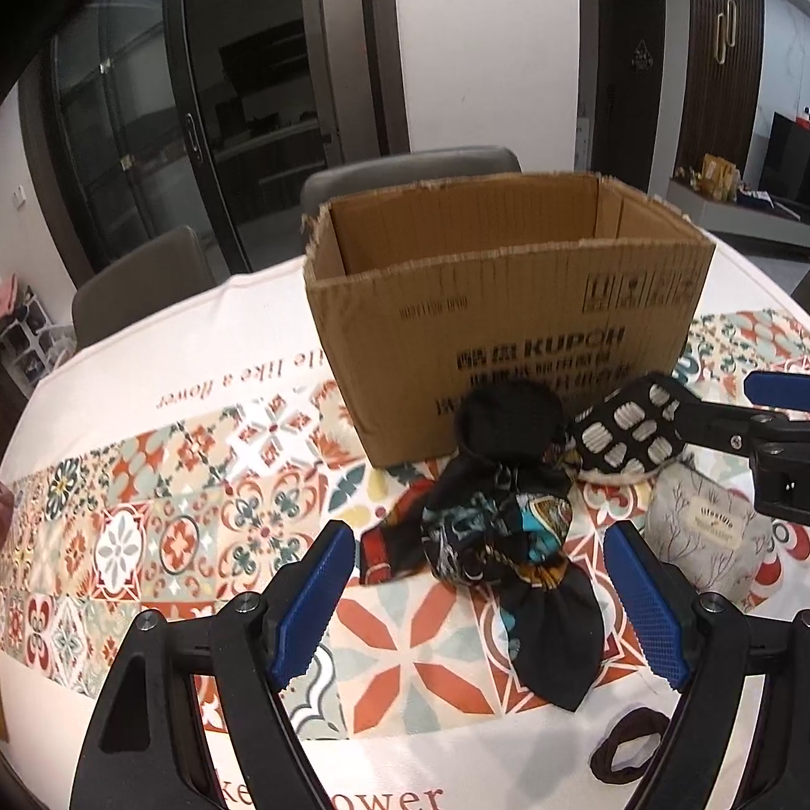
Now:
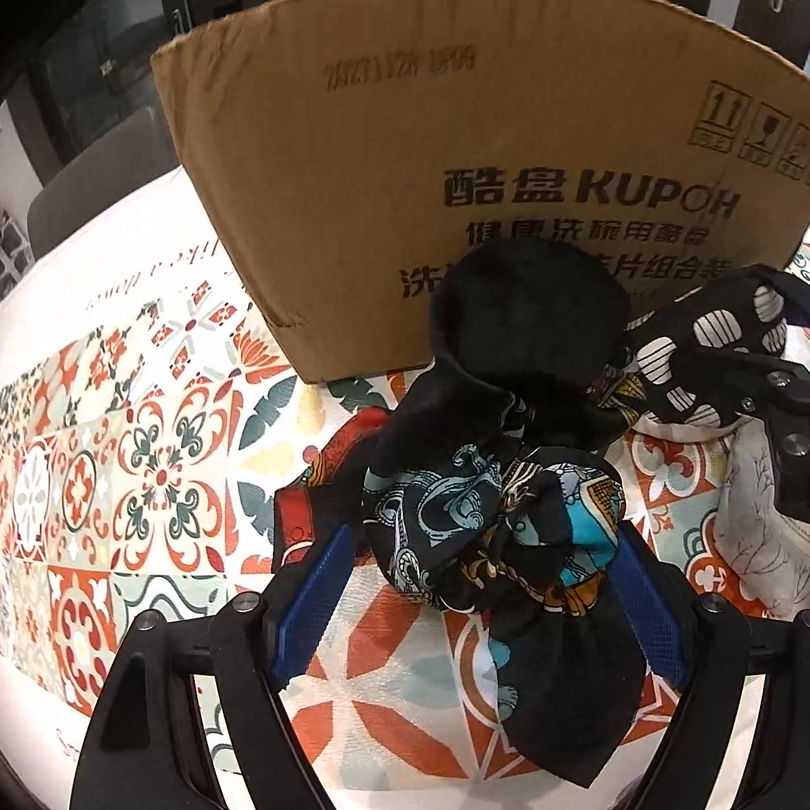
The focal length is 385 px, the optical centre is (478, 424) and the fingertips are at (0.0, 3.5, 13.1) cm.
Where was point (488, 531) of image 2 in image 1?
[487, 532]
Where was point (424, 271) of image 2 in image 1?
[448, 400]
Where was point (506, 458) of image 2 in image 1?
[499, 499]
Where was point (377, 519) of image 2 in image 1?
[430, 537]
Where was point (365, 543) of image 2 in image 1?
[424, 556]
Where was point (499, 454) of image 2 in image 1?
[496, 498]
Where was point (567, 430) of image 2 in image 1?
[535, 483]
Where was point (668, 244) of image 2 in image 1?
[585, 366]
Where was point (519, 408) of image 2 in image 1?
[506, 472]
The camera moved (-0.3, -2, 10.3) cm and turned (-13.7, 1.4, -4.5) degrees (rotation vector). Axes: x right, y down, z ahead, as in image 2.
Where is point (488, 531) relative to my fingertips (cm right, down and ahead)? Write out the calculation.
In image 1: (487, 532)
Lens distortion: small
Corrected for the turn = (487, 532) rotated by (13.7, -1.4, 4.5) degrees = (473, 437)
Parallax in y = 437 - 531 = -94 px
Pixels from centre = 437 - 424 = 13 px
Depth = (focal length · move down - pixels from centre · move ahead) / parallax = (385 · (-2) - 13 · 10.3) / (-94) = (-770 - 133.9) / (-94) = -903.9 / (-94) = 9.6 cm
Right of the camera = (x - centre x) · depth / focal length = (488 - 478) · 9.6 / 385 = 0.2 cm
Down from the camera = (y - centre y) · depth / focal length = (531 - 424) · 9.6 / 385 = 2.7 cm
Offset = (right, down, depth) - fingertips = (0.2, 2.7, 9.6) - (0.0, 3.5, 13.1) = (0.2, -0.8, -3.5) cm
Between the fingers? maybe
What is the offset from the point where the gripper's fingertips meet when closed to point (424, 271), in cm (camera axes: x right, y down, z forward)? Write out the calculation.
In image 1: (448, 400)
Lens distortion: too large to triangulate
Estimated depth ≈ 11.4 cm
Right of the camera ≈ -1.7 cm
Down from the camera ≈ -4.8 cm
Offset = (right, down, depth) - fingertips = (-1.7, -4.8, 11.4) - (0.0, 3.5, 13.1) = (-1.7, -8.3, -1.7) cm
Between the fingers? no
